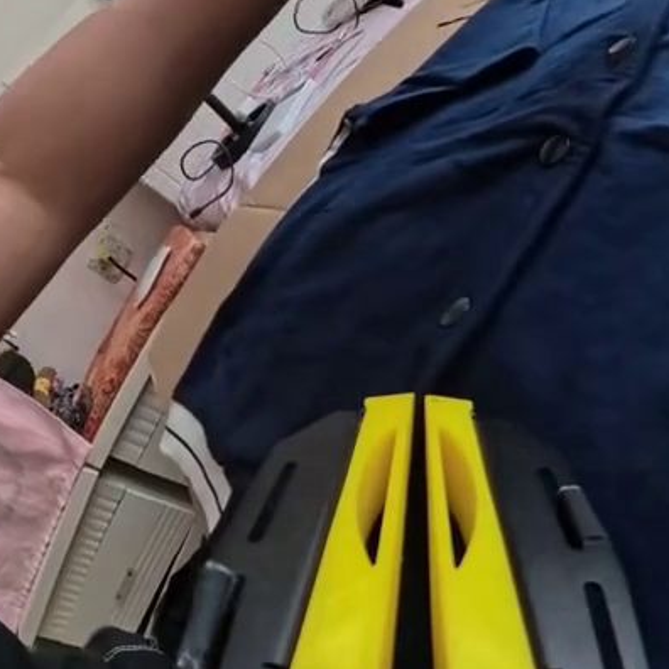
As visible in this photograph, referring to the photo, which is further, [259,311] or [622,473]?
[259,311]

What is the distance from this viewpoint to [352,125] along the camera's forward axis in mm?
622

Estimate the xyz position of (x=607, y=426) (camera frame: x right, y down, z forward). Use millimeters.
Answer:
(122, 39, 187)

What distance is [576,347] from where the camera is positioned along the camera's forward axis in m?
0.222

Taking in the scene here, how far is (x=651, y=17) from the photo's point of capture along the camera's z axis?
30.5 centimetres

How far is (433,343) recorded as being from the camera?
0.301m

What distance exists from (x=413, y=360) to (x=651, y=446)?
166 millimetres

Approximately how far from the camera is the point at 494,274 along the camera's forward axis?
0.957 feet

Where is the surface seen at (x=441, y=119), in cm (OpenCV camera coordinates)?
(10.9, -23.6, 48.5)

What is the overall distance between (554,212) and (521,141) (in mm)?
88

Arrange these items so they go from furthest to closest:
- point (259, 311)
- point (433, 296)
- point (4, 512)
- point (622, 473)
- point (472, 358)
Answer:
point (4, 512) → point (259, 311) → point (433, 296) → point (472, 358) → point (622, 473)

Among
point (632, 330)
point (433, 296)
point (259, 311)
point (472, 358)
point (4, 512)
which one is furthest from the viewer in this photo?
point (4, 512)

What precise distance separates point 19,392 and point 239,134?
1004 mm

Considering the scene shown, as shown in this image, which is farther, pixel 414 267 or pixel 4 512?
pixel 4 512

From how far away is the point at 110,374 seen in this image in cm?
138.0

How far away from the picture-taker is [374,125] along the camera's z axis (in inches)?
23.28

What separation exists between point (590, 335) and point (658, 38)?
0.284m

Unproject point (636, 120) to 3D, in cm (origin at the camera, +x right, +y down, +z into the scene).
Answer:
(19.2, -15.0, 26.1)

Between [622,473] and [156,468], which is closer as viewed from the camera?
[622,473]

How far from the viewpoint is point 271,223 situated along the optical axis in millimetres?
757

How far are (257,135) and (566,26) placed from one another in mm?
992

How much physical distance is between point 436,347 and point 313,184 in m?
0.428

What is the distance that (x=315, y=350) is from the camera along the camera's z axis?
40.9cm
